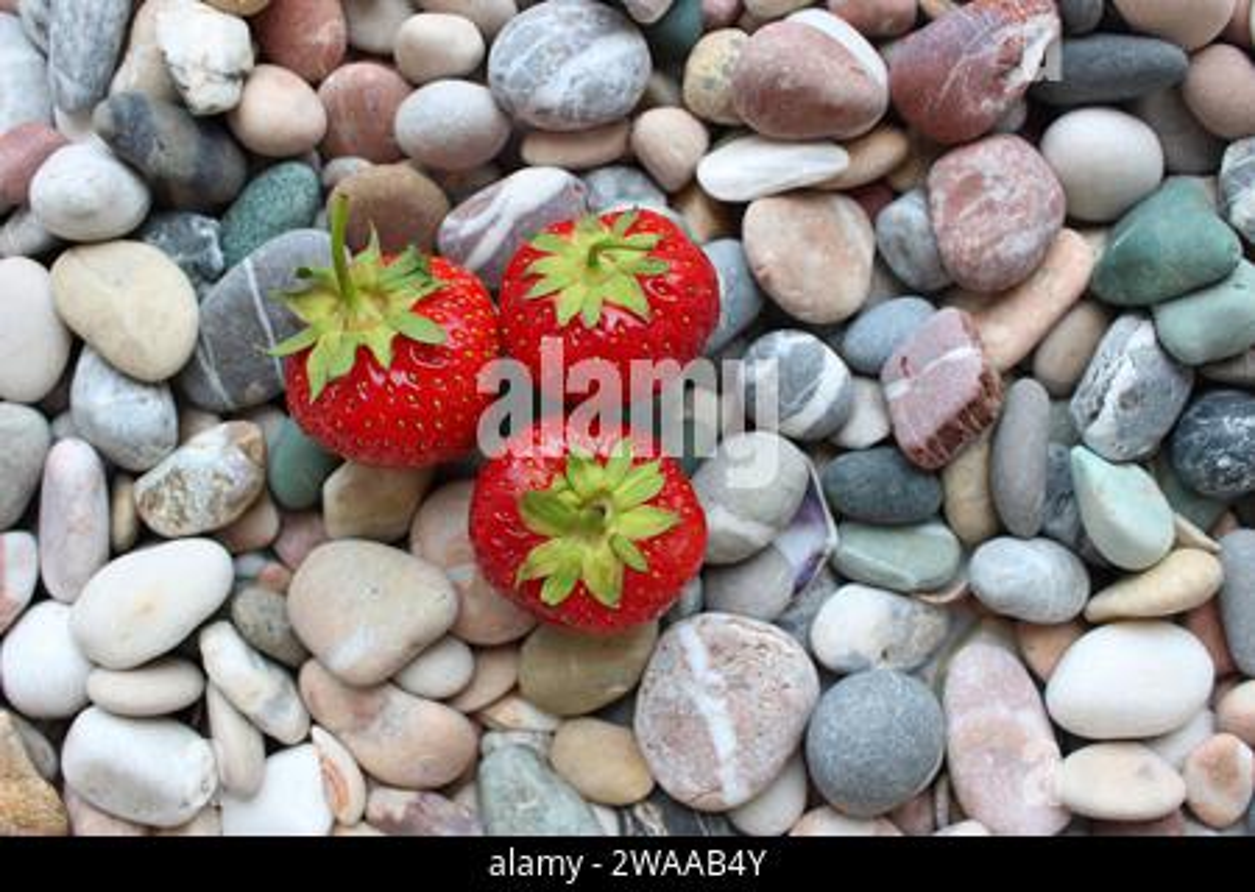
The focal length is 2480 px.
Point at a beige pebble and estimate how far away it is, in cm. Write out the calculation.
Location: (1161, 589)
Edge pixels: (1086, 614), (1222, 570)
Size in pixels = sqrt((1222 - 1086)^2 + (614 - 570)^2) = 143 px
Physical size: about 2.5 cm
Depth = focal length * physical size / size in pixels = 2480 * 2.5 / 143 = 43.4 cm
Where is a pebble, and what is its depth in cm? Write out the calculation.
Location: (723, 709)
Edge pixels: (684, 801), (759, 623)
Size in pixels = sqrt((759 - 684)^2 + (801 - 623)^2) = 193 px
Physical size: about 3.3 cm
Depth = focal length * physical size / size in pixels = 2480 * 3.3 / 193 = 42.4 cm
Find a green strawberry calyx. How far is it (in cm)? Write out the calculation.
Location: (358, 305)
Edge pixels: (271, 355), (414, 249)
Size in pixels = sqrt((414 - 271)^2 + (355 - 249)^2) = 178 px
Physical size: about 2.9 cm
Depth = focal length * physical size / size in pixels = 2480 * 2.9 / 178 = 40.4 cm
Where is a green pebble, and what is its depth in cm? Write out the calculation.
Location: (1167, 249)
Edge pixels: (1094, 291), (1220, 218)
Size in pixels = sqrt((1220 - 1094)^2 + (291 - 218)^2) = 146 px
Physical size: about 2.5 cm
Depth = focal length * physical size / size in pixels = 2480 * 2.5 / 146 = 42.5 cm
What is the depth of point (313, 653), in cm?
42.6
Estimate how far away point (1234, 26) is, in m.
0.435
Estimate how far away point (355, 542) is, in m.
0.430
